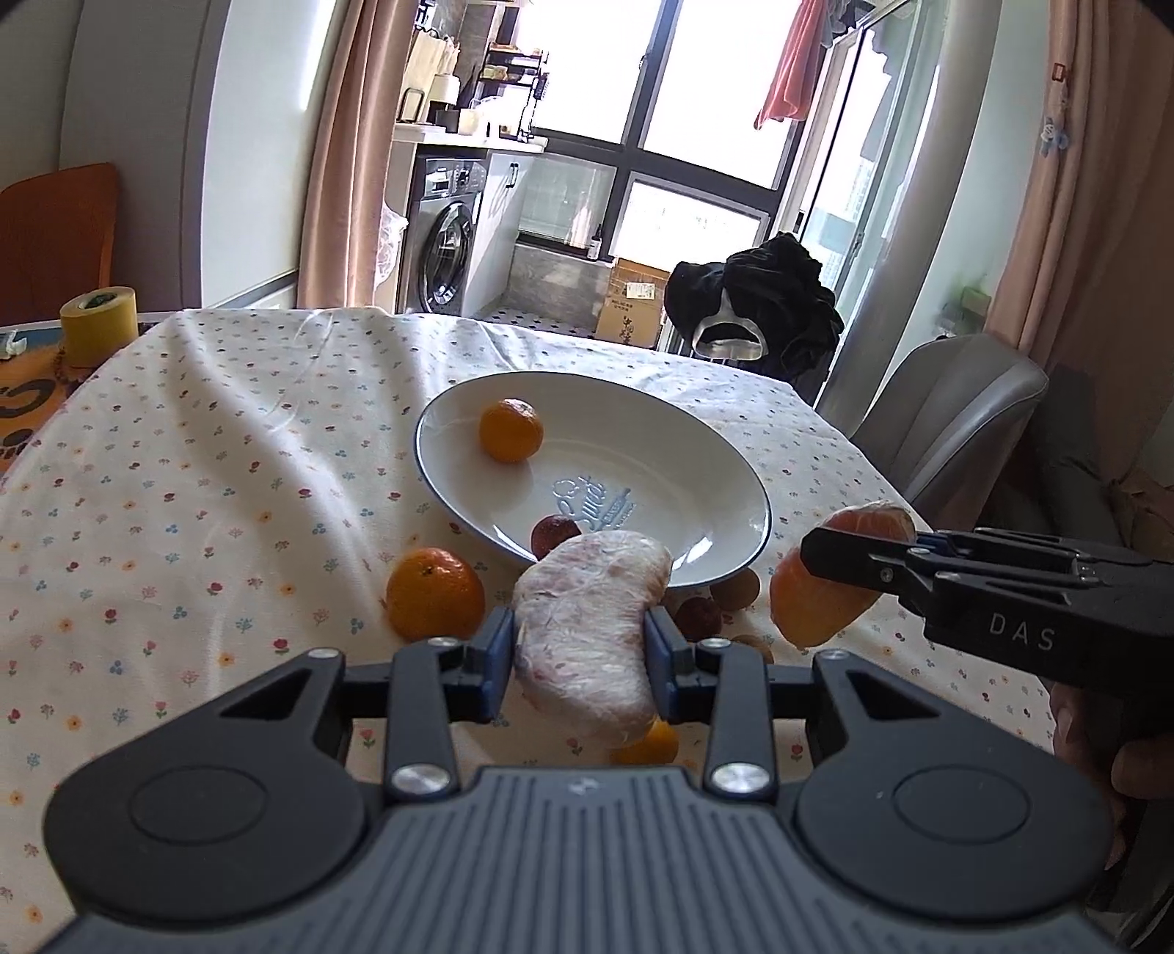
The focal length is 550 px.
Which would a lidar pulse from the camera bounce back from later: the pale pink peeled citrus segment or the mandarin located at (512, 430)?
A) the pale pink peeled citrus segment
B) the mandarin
B) the mandarin

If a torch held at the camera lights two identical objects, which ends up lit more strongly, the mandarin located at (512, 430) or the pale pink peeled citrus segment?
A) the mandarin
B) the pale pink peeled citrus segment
B) the pale pink peeled citrus segment

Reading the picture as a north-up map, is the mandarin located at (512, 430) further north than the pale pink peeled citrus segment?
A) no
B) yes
B) yes

